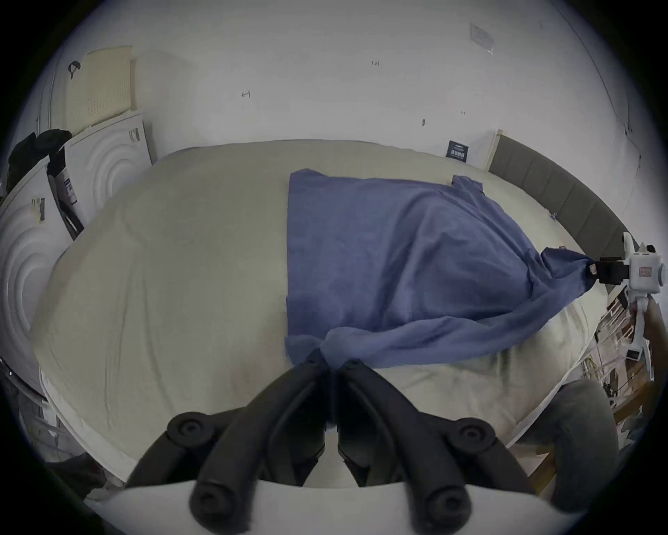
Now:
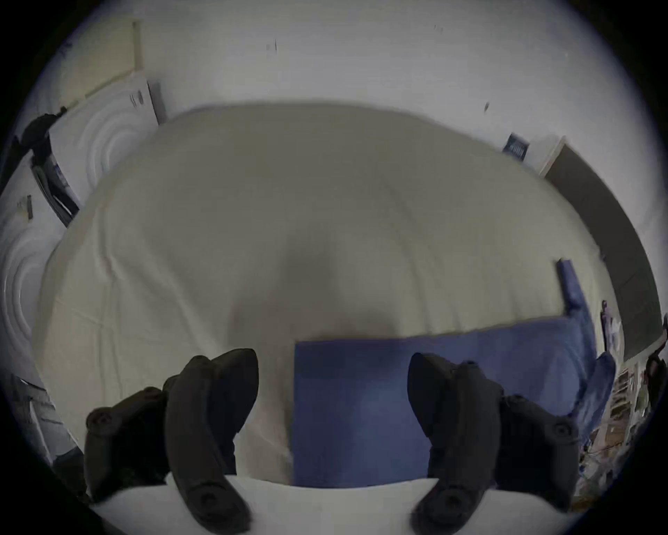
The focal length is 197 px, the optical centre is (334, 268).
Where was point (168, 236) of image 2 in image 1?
[194, 217]
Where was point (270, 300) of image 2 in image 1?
[267, 231]
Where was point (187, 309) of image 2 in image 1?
[213, 243]
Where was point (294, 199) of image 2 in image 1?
[276, 194]
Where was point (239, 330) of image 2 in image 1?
[249, 245]
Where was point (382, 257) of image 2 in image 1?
[330, 211]
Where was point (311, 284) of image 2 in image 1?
[290, 223]
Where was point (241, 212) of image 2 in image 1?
[244, 202]
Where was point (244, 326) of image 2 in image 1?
[252, 243]
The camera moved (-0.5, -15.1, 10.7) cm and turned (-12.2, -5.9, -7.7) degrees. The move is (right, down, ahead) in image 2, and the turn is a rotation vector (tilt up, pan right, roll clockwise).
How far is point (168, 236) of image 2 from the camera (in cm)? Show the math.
In image 1: (194, 217)
Lens distortion: too large to triangulate
Depth by eye ≈ 18.6 cm
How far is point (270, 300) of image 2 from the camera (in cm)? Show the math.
In image 1: (267, 231)
Lens distortion: small
Without the rotation = (267, 231) rotated by (12.2, 5.9, 7.7) degrees = (294, 179)
Disparity in y = 179 - 300 = -121 px
Pixels from centre = 179 - 268 = -89 px
Depth = (focal length × move down - pixels from centre × move ahead) / disparity = (197 × (-15.1) - (-89) × 10.7) / (-121) = (-2974.7 - (-952.3)) / (-121) = -2022.4 / (-121) = 16.7 cm
